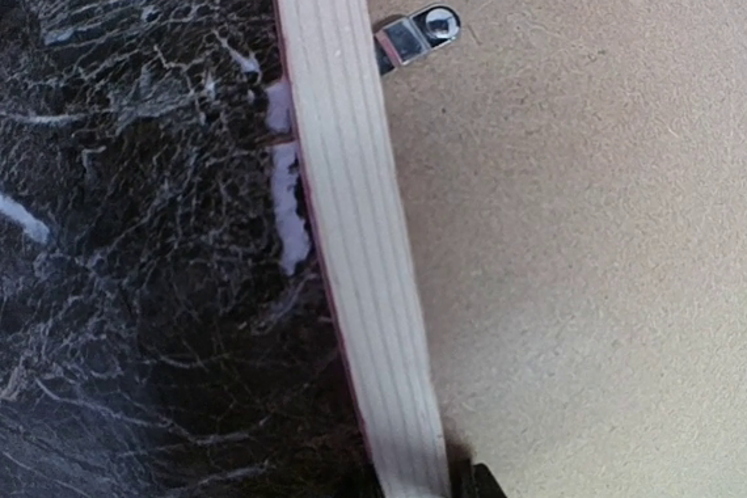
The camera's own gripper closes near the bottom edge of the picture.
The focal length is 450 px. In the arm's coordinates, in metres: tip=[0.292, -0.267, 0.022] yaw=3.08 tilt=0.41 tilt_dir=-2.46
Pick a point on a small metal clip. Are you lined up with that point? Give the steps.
Small metal clip: at (417, 34)
Where the gripper would land: (418, 484)
Error right in the picture ≈ 0.002 m
Error up in the picture ≈ 0.095 m
Picture right, in the arm's axes = (cos(yaw), sin(yaw)) = (cos(3.08), sin(3.08)) = (-0.998, 0.062)
Picture up, in the arm's axes = (-sin(yaw), cos(yaw)) = (-0.062, -0.998)
Move = error right × picture right + error up × picture up = 0.002 × (-0.998, 0.062) + 0.095 × (-0.062, -0.998) = (-0.008, -0.095) m
Target = tip + move = (0.292, -0.267) + (-0.008, -0.095) = (0.284, -0.362) m
Length of the move = √((-0.008)² + (-0.095)²) = 0.095 m
Lined up (within 0.02 m)? 0.095 ≥ 0.02, so no
